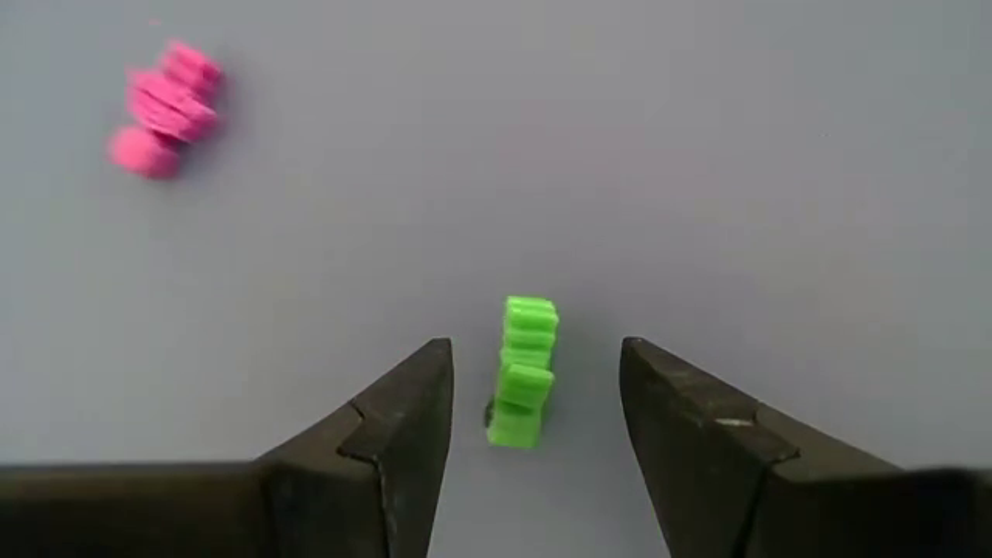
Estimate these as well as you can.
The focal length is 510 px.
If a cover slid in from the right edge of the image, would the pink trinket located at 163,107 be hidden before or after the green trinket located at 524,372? After.
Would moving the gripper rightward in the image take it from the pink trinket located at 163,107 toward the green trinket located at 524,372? Yes.
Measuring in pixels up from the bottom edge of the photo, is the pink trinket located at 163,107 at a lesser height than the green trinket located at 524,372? No.
